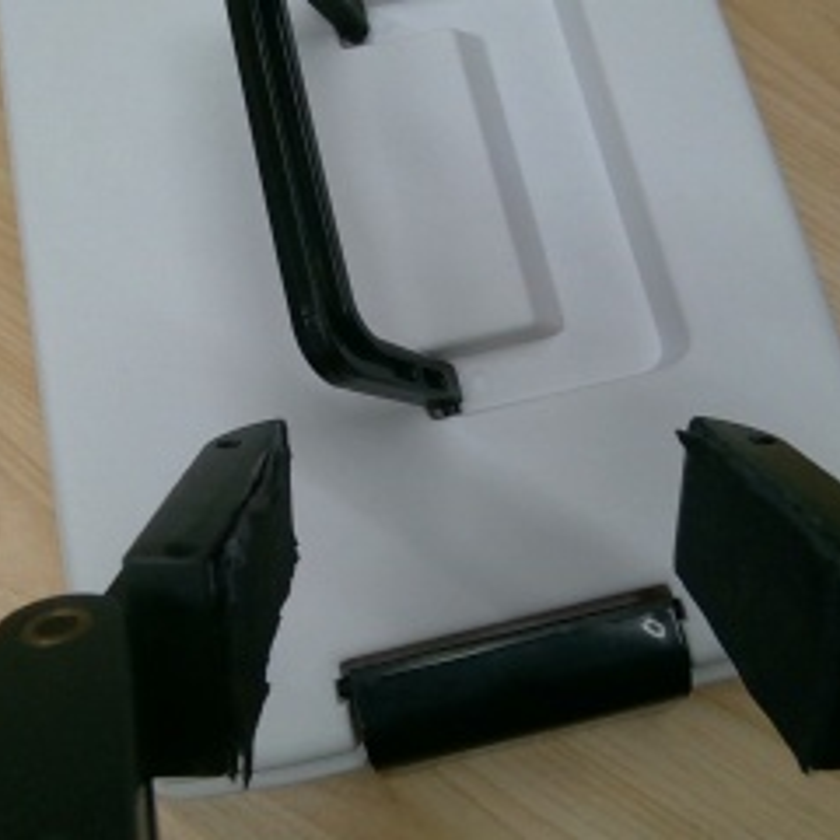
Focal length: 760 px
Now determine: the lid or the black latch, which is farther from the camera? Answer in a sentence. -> Depth comparison of the lid and the black latch: the farther is the lid.
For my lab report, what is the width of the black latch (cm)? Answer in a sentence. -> Width-wise, the black latch comes in at 2.1 cm.
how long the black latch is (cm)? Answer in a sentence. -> The estimate for the length of the black latch is 7.0 cm.
